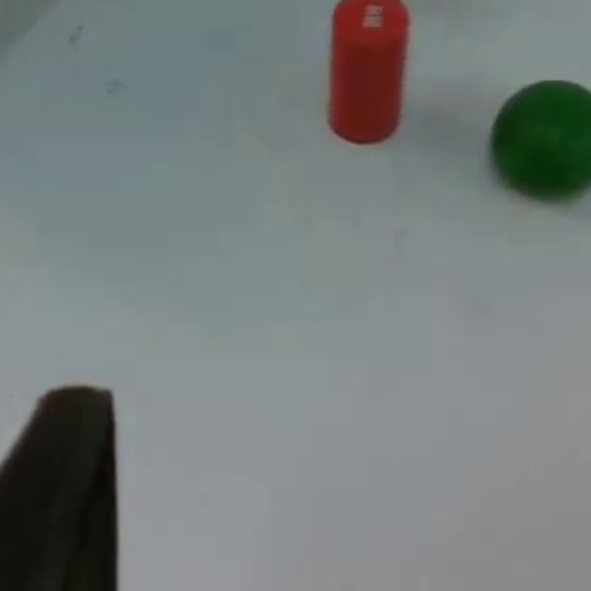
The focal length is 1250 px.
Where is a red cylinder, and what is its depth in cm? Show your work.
Position in the image: (371, 23)
Edge pixels: (330, 65), (404, 68)
Size in pixels = √((404 − 330)² + (68 − 65)²) = 74 px
True size ≈ 2.8 cm
Distance from the camera = focal length × true size / size in pixels = 1250 × 2.8 / 74 = 47.3 cm
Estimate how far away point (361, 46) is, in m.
0.46
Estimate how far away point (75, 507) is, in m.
0.09
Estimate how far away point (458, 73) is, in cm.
52.2
